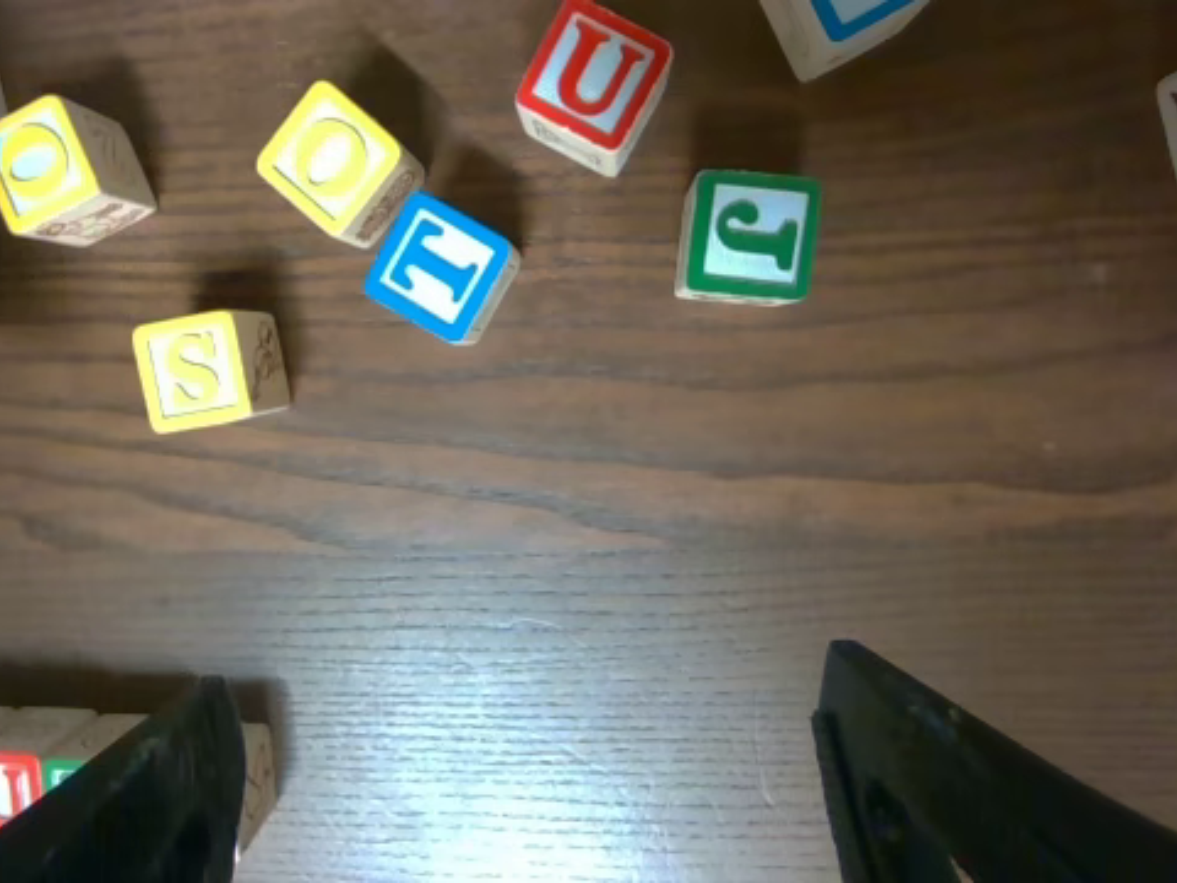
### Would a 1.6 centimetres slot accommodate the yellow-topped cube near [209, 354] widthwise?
No.

